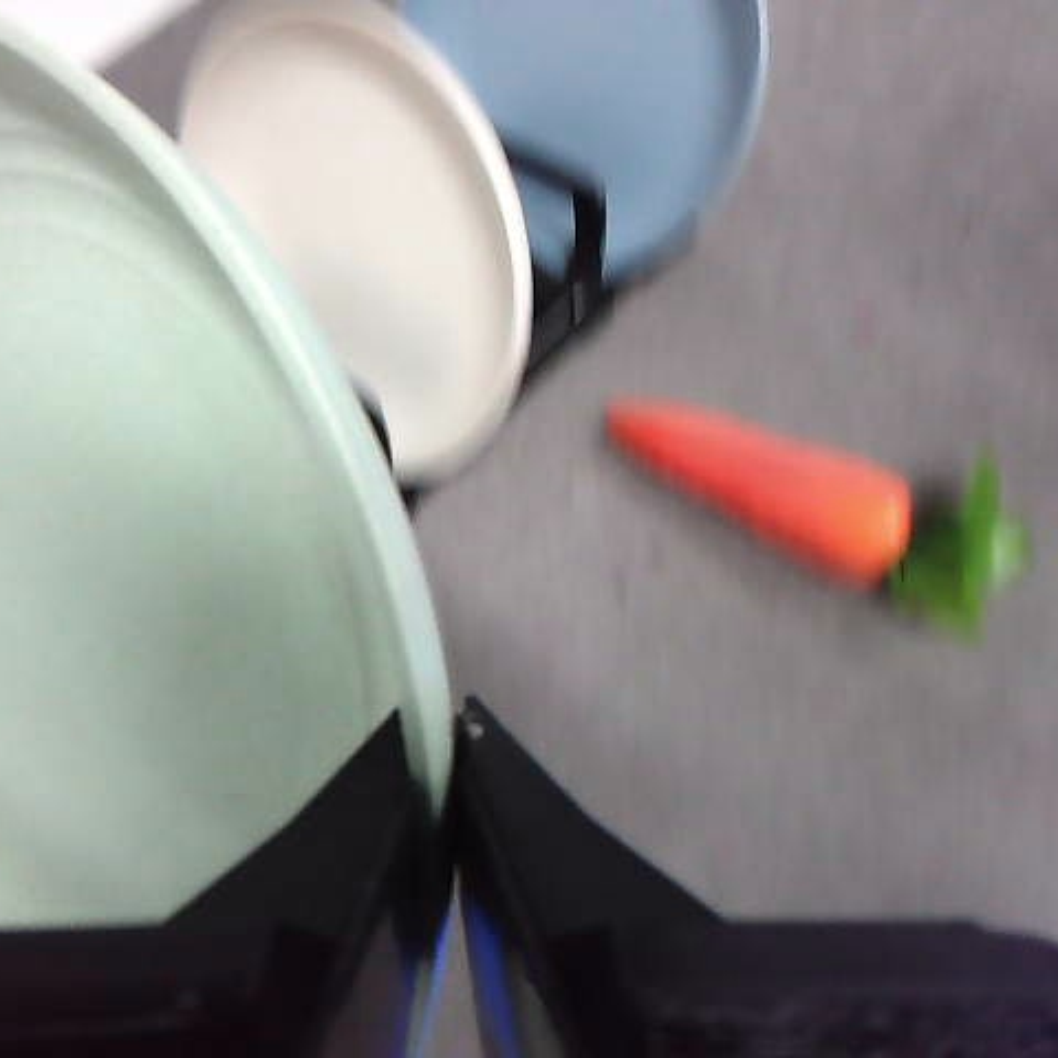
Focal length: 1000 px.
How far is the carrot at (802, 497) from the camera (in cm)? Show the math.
Real size ~ 14.3 cm
Endpoints: (609, 415), (909, 543)
Size in pixels = sqrt((909 - 609)**2 + (543 - 415)**2) = 326 px
Distance = focal length * real size / size in pixels = 1000 * 14.3 / 326 = 43.9 cm
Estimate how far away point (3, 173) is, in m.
0.161
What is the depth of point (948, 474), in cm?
43.6
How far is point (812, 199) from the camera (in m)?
0.525
